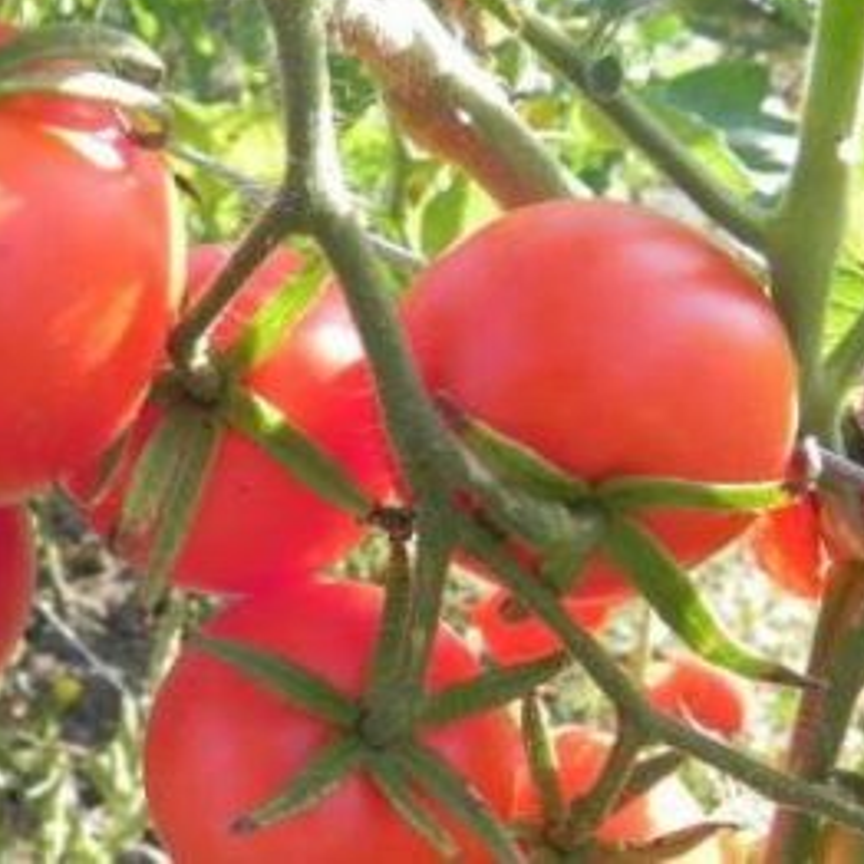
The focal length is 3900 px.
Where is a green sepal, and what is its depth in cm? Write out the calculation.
Position in the image: (687, 605)
Opposite edges: (608, 529), (816, 684)
Span in pixels = √((816 − 608)² + (684 − 529)²) = 259 px
Actual span ≈ 3.2 cm
Distance from the camera = focal length × actual span ÷ span in pixels = 3900 × 3.2 ÷ 259 = 48.2 cm
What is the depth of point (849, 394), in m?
0.541
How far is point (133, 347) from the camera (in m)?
0.476
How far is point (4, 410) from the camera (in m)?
0.470
